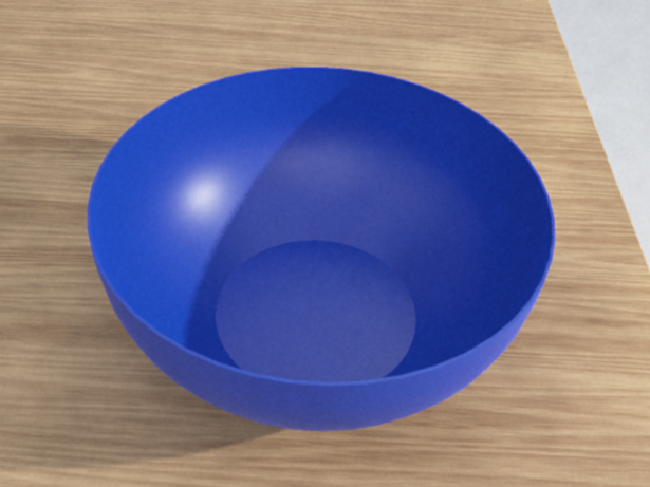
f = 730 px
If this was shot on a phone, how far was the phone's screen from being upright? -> 45°
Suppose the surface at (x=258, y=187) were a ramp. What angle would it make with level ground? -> 44°
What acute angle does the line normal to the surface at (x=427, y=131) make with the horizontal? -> 10°
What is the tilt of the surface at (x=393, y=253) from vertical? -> 55°
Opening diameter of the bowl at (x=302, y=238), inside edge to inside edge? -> 17 cm
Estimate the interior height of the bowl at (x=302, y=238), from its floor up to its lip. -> 7 cm
